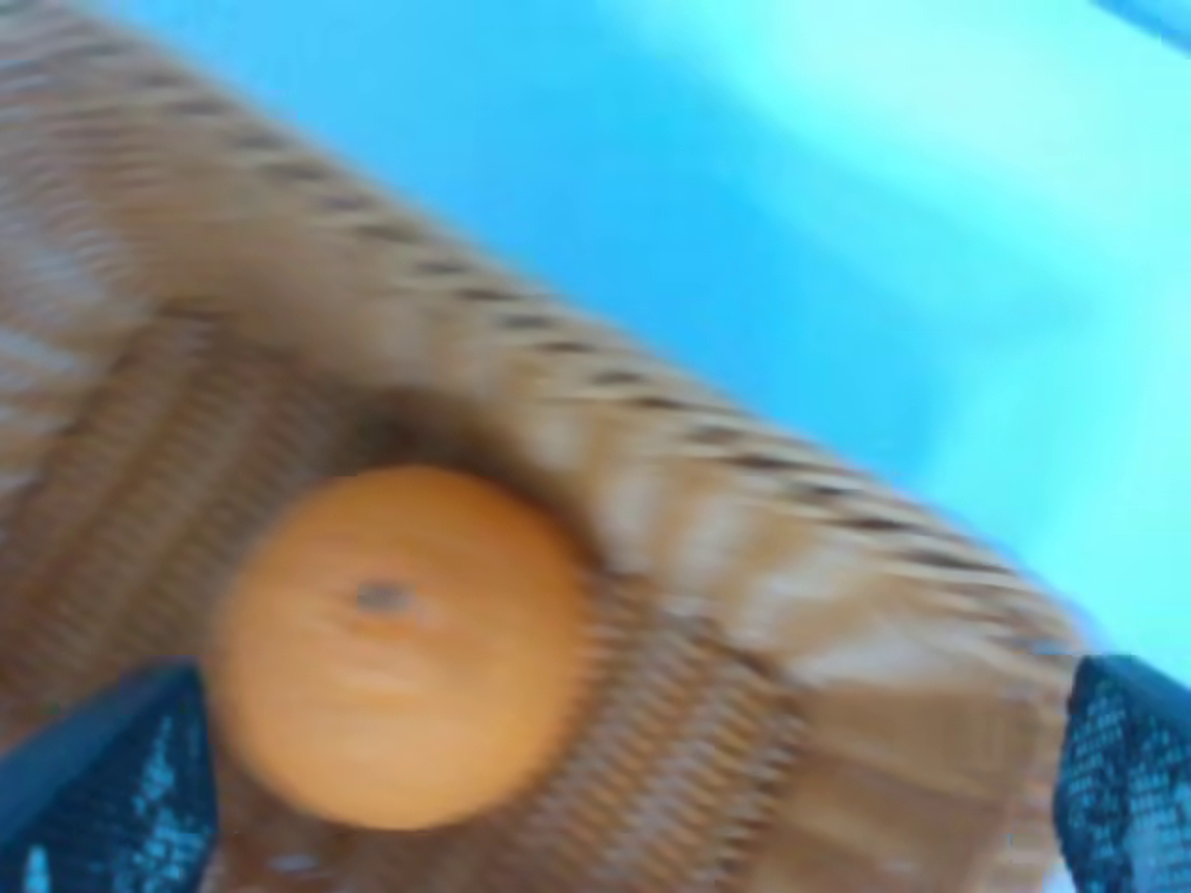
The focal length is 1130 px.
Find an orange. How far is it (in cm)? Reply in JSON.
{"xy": [395, 642], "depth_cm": 25.2}
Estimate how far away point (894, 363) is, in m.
0.323
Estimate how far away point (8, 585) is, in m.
0.322
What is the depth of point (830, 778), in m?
0.309
